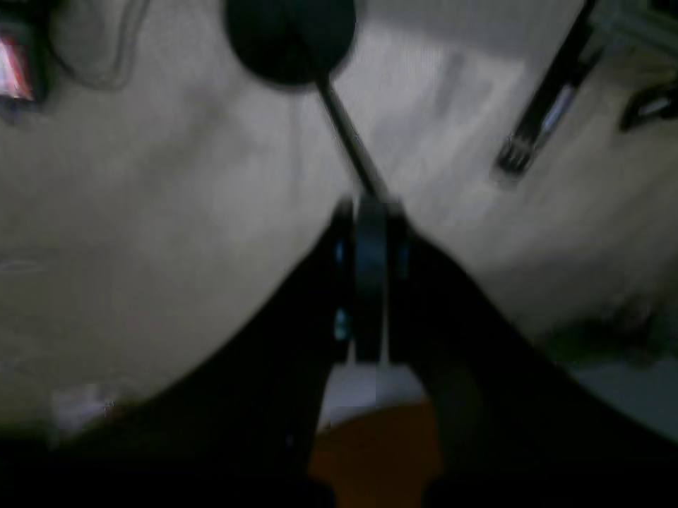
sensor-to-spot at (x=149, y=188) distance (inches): 14
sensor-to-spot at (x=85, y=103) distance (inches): 12
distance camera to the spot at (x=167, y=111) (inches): 12
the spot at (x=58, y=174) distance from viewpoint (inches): 13
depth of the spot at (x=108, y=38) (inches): 11
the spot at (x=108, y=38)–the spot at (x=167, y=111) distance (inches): 2
